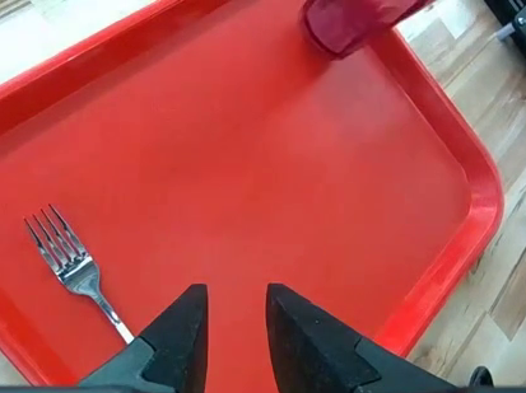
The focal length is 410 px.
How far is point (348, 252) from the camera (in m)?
0.368
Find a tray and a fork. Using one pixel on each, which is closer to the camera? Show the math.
Tray: at (247, 164), depth ~ 34.9 cm
Fork: at (64, 252), depth ~ 28.4 cm
Depths: 28.4 < 34.9
Answer: fork
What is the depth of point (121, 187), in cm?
30.9
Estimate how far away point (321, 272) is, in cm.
35.4
